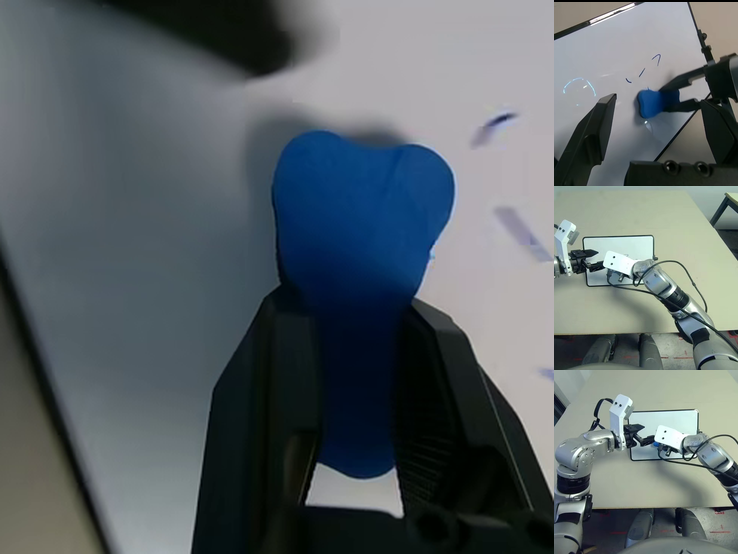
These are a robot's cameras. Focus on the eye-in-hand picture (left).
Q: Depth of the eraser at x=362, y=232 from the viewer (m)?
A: 0.123m
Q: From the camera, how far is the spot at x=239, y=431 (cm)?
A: 8.6cm
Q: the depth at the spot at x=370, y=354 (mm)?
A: 127mm
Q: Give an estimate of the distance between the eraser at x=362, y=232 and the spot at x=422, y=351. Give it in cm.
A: 2.9cm
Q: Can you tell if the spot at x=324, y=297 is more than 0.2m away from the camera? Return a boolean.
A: False
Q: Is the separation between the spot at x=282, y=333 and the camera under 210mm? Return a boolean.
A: True
